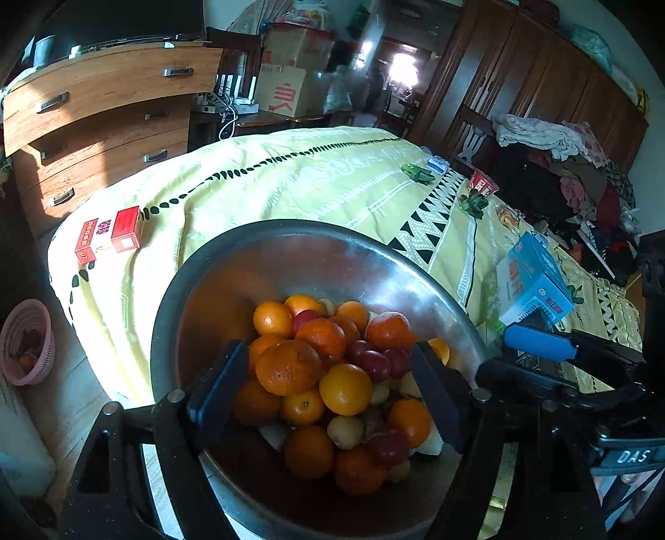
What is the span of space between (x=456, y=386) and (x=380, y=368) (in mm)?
110

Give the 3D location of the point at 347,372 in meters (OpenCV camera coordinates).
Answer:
(0.011, 0.065, 0.165)

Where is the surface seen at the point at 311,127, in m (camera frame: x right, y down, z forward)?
(-0.146, -1.048, 1.574)

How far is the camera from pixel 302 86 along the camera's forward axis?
3.950ft

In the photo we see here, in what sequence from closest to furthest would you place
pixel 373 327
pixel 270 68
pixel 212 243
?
pixel 212 243 → pixel 373 327 → pixel 270 68

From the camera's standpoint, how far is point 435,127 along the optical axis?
171.3 cm

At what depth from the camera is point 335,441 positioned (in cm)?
15.0

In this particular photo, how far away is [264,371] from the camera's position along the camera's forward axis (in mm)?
145

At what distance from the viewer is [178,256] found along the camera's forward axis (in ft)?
0.809

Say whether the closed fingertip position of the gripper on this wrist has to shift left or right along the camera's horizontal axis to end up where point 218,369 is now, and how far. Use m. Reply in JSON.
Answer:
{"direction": "left", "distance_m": 0.043}

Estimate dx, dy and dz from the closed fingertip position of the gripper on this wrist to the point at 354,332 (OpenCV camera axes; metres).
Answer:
(0.021, 0.017, 0.102)

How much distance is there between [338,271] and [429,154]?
1.185m

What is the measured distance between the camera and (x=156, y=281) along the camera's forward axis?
21.7 centimetres

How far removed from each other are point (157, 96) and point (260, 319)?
852 millimetres

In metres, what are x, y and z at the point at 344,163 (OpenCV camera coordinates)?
(0.032, -0.292, 0.617)

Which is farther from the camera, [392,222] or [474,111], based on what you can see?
[474,111]

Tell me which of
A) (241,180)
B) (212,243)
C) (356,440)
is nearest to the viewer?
(356,440)

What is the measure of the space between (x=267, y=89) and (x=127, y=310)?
1.602 metres

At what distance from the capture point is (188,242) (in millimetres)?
268

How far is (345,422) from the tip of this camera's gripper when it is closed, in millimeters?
70

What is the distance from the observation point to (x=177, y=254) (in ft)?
0.809

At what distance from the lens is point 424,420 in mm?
156

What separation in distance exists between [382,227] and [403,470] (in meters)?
0.395

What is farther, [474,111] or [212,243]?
[474,111]

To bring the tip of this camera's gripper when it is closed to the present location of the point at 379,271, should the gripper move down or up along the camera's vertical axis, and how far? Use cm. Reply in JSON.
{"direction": "up", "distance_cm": 4.0}

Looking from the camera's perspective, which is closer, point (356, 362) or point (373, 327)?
point (356, 362)

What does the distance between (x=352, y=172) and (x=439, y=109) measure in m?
1.719
